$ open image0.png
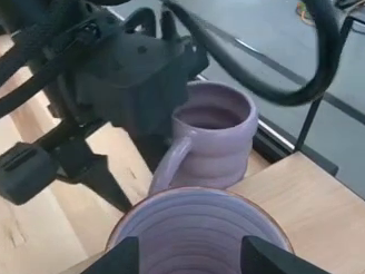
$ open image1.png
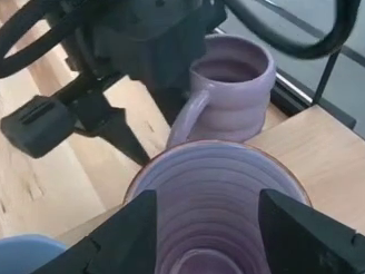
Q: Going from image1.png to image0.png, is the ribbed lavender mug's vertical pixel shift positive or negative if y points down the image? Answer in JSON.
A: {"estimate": "positive"}
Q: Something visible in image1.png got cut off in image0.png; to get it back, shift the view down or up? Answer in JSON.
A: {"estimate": "down"}
